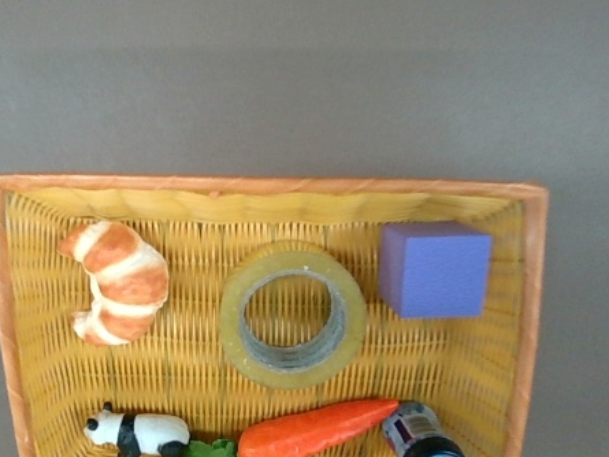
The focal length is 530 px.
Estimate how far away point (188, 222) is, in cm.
43.3
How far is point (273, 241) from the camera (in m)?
0.436
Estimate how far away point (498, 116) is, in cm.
41.3
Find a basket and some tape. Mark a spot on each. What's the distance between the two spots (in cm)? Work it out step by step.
Basket: at (468, 367), depth ≈ 44.3 cm
Tape: at (299, 367), depth ≈ 41.3 cm
Gap in the image plane ≈ 14.7 cm
Depth gap = 44.3 - 41.3 = 3.0 cm
Total distance = sqrt(gap in the image plane^2 + depth gap^2) = sqrt(14.7^2 + 3.0^2) = 15.0 cm
